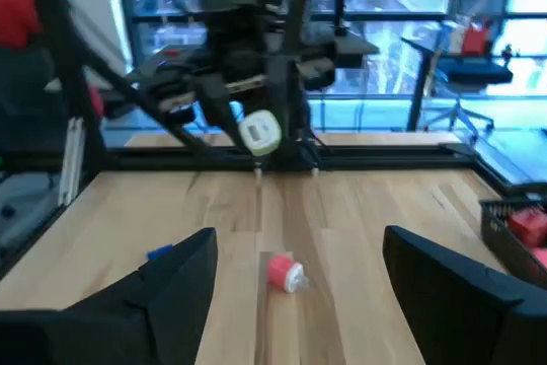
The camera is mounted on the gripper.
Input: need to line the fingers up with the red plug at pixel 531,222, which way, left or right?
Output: right
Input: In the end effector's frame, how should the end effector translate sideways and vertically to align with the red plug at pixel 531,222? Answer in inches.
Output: right 12.0 in, then down 5.2 in
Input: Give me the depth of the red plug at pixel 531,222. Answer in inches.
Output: 15.8 in
